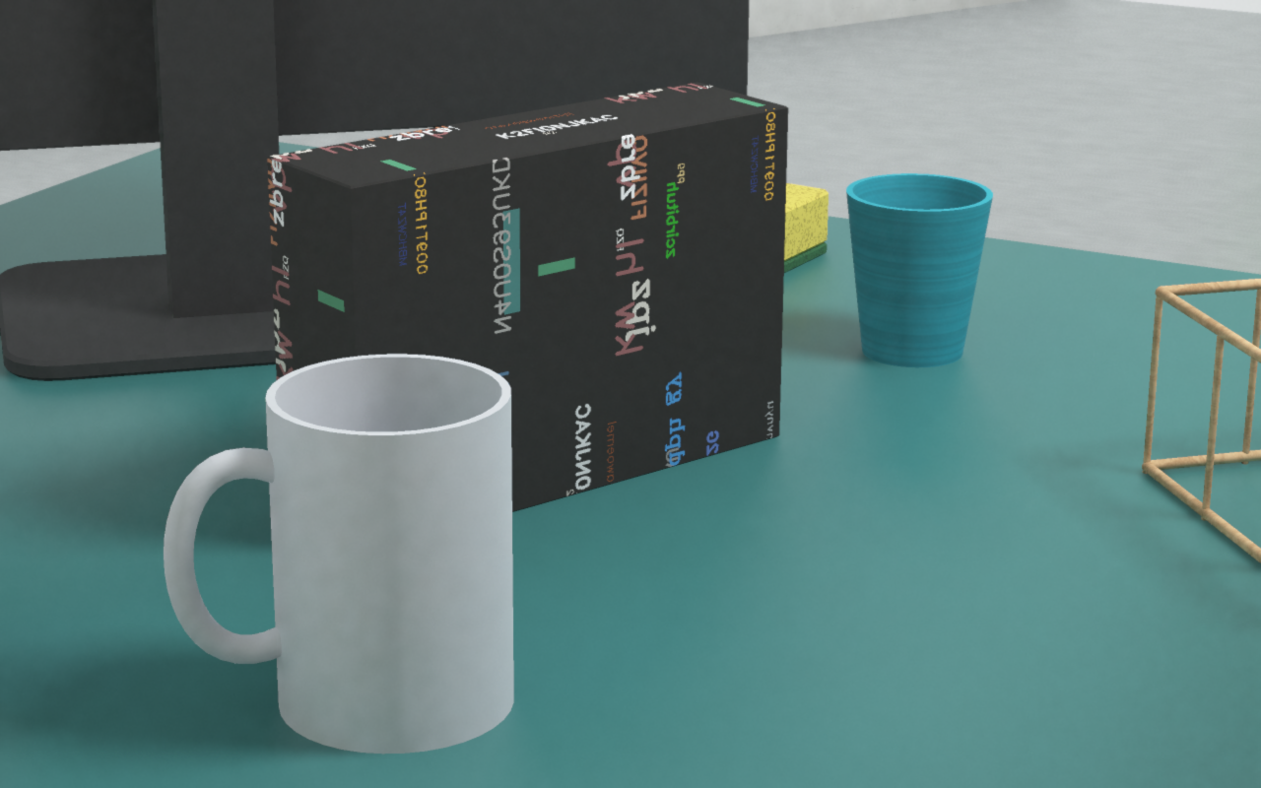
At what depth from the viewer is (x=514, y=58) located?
1302 mm

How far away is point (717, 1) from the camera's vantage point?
4.327ft

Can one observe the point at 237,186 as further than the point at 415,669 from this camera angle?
Yes

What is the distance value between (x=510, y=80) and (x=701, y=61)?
10.0cm

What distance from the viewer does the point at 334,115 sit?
1288 millimetres

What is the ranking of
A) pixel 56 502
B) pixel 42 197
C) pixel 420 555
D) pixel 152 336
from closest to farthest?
1. pixel 420 555
2. pixel 56 502
3. pixel 152 336
4. pixel 42 197

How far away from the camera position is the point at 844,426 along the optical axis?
1.163m

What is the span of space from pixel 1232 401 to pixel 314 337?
0.442 m

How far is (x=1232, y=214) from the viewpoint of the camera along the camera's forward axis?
398.1 cm

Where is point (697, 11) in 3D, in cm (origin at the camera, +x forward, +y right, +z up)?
(131.8, 3.4, 19.4)

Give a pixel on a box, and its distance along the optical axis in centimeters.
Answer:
(558, 272), 104.4 centimeters

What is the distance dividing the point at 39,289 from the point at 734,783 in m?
0.606

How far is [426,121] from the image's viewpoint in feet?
4.267

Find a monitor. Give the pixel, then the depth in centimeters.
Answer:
[264,91], 124.8 centimeters

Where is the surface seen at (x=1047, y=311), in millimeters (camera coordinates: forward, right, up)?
(1326, 213, 42)

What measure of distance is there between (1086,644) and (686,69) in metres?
0.479

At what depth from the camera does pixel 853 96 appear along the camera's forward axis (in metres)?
4.729

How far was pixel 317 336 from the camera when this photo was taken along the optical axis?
1011 mm

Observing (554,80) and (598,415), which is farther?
(554,80)
